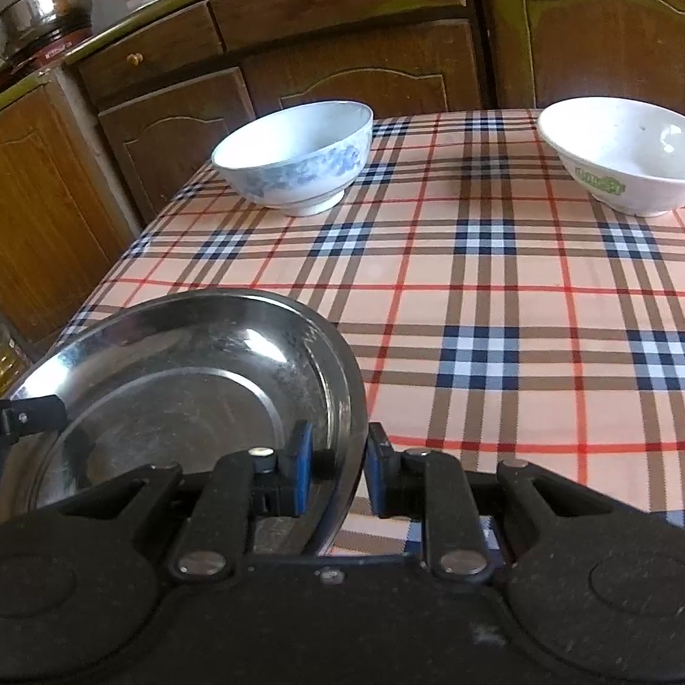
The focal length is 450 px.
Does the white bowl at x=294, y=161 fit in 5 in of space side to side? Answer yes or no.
Yes
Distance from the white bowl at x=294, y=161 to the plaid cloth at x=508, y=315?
7 in
